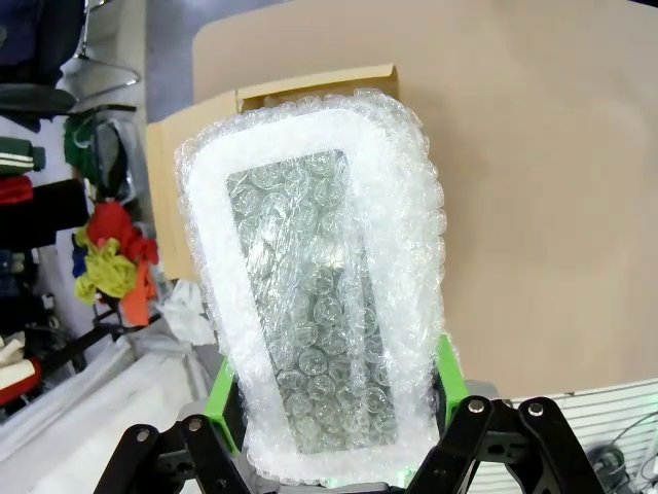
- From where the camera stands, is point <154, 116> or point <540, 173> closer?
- point <540, 173>
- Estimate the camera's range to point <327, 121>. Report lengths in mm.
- 108 millimetres
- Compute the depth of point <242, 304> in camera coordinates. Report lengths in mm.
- 120 millimetres
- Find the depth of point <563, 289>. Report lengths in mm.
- 446 millimetres
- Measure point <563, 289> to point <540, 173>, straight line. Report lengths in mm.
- 163 millimetres
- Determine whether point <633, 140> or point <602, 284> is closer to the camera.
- point <633, 140>
